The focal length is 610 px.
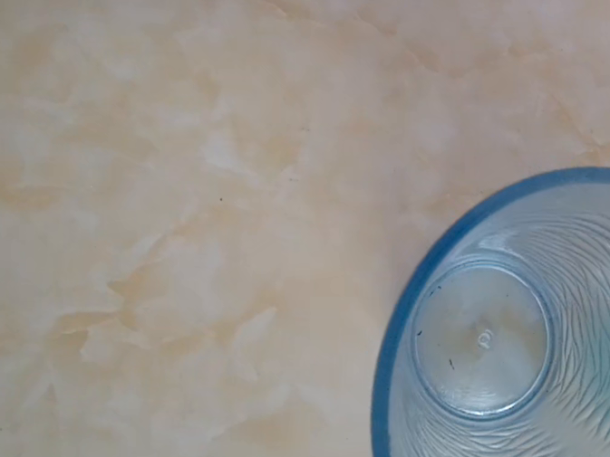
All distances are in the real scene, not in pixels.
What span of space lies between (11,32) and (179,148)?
0.078 meters

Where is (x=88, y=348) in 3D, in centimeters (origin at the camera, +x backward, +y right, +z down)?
(-25.8, -7.5, 4.0)

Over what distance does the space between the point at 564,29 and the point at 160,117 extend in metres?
0.172

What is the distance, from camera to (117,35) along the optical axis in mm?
267

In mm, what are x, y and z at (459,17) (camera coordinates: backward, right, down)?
(-250, 67, -86)

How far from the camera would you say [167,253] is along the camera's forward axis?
257 millimetres

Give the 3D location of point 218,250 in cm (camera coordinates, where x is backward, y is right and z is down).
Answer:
(-25.5, -3.0, 0.7)

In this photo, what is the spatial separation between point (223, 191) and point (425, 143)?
0.082 metres

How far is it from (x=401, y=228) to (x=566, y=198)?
139mm

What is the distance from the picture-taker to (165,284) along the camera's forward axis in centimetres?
25.6

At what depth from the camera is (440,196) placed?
24.5cm

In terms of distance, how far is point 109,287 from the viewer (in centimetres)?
25.9

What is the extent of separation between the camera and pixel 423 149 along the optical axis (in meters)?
0.247

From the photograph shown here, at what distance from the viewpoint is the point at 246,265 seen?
253mm

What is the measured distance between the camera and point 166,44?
10.39 inches

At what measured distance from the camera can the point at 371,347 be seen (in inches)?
9.62

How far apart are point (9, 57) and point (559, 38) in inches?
8.75
